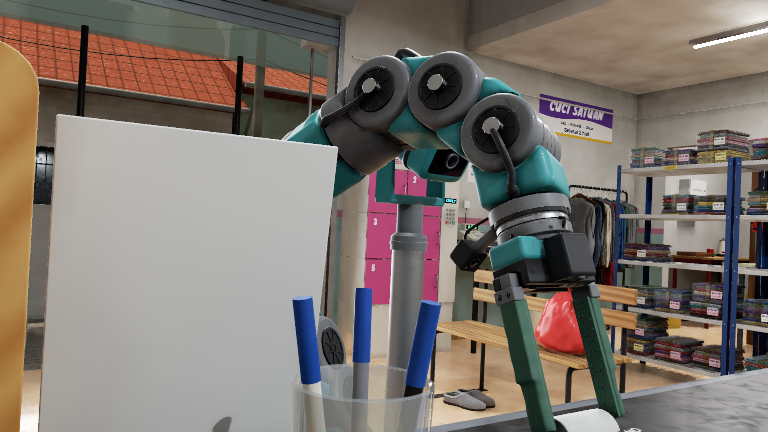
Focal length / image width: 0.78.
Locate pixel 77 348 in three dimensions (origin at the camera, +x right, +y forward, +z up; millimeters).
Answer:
(-169, 333, -73)

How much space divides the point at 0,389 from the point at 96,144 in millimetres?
129

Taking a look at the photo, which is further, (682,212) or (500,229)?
(682,212)

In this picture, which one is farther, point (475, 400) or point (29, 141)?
point (475, 400)

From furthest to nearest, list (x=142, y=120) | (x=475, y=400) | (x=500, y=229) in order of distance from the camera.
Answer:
(x=142, y=120) > (x=475, y=400) > (x=500, y=229)

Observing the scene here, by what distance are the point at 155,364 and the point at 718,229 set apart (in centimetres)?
911.3

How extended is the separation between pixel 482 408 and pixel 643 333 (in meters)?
1.839

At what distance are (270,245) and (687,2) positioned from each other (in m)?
4.833

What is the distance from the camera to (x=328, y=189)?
15.35 inches

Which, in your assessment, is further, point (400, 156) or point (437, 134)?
point (400, 156)

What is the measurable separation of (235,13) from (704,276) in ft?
22.323

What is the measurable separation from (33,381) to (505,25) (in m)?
4.503

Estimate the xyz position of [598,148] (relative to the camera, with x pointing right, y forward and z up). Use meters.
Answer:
(2.422, 6.818, 0.762)

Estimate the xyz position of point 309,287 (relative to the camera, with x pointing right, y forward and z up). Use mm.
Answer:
(-49, 395, -47)

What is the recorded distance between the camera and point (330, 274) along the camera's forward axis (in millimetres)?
4937

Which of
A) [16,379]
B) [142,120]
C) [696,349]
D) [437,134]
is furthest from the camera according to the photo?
[142,120]

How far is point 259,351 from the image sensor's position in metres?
0.385

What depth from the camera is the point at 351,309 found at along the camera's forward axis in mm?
4827

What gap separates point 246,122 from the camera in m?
11.840

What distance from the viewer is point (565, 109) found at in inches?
256.39

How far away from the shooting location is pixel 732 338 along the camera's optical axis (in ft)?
13.169

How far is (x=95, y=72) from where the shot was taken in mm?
10265

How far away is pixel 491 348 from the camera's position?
536.0cm
